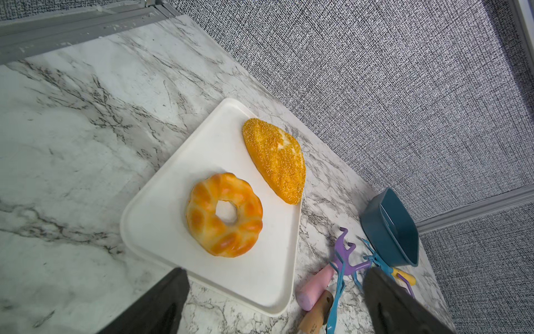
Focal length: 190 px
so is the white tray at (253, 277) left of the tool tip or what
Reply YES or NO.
YES.
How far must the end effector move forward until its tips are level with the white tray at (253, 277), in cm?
9.2
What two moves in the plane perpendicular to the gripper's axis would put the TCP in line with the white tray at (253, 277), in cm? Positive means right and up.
[-2.5, -13.4]
